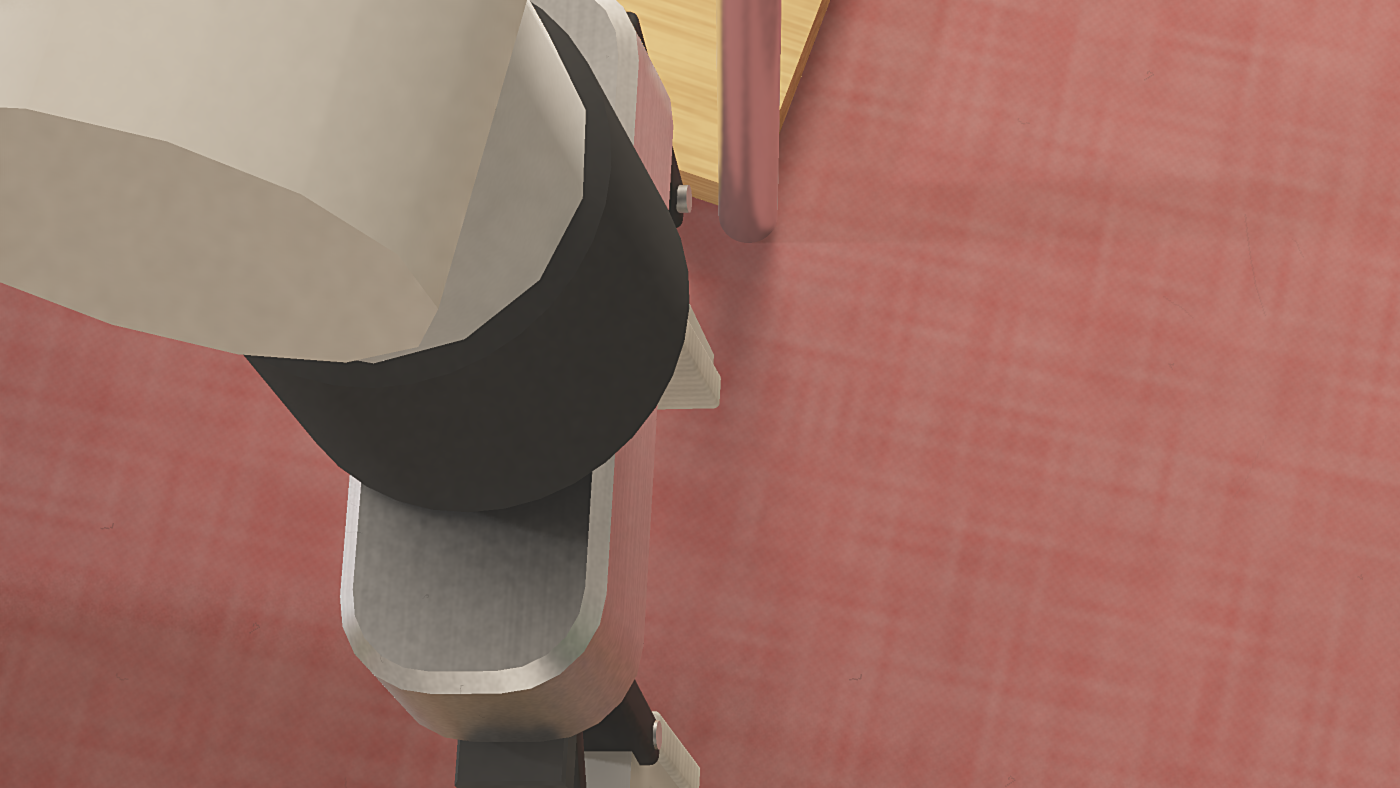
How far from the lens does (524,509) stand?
67.7cm

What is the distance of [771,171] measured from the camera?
1.180 metres

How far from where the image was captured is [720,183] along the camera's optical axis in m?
1.193

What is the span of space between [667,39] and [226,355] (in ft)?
0.447

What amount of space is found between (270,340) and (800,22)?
650 mm

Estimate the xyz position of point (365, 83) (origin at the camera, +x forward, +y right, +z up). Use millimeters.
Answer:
(537, -37, 34)

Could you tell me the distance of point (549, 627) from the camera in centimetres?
67.0

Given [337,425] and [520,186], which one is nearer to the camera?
[520,186]

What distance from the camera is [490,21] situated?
55.7 centimetres

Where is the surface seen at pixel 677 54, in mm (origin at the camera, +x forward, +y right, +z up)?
(1219, -6, 85)

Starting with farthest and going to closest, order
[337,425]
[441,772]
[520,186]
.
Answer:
1. [441,772]
2. [337,425]
3. [520,186]

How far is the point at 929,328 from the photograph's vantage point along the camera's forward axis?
121.2 cm

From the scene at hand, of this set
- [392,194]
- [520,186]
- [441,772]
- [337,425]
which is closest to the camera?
[392,194]

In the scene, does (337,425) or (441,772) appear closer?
(337,425)

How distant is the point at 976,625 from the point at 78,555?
0.222m

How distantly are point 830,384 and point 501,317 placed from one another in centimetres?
58.6

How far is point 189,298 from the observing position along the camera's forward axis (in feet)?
1.886

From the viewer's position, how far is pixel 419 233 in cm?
54.6

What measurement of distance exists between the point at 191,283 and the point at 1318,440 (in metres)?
0.668

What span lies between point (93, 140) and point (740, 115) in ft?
2.016

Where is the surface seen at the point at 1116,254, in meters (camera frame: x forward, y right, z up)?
(1.218, 0.105, 0.035)

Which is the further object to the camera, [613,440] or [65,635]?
[65,635]

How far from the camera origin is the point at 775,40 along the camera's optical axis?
3.620 ft
